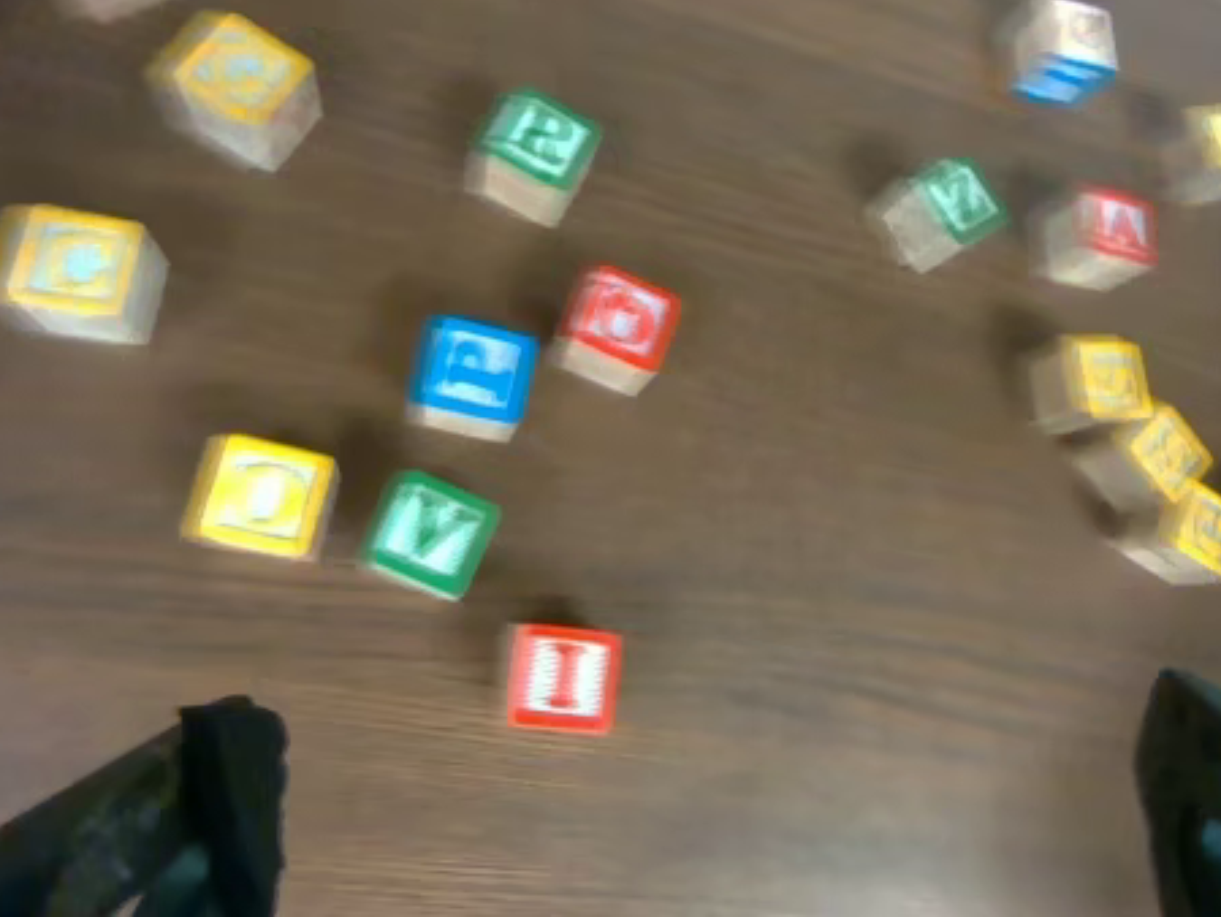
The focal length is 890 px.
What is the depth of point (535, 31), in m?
0.350
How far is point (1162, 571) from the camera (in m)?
0.369
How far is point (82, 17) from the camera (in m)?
0.300
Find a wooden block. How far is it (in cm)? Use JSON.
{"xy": [611, 345], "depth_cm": 29.5}
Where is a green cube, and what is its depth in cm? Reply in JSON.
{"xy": [438, 522], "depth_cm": 26.7}
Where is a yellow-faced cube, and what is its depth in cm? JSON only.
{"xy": [1089, 373], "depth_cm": 35.0}
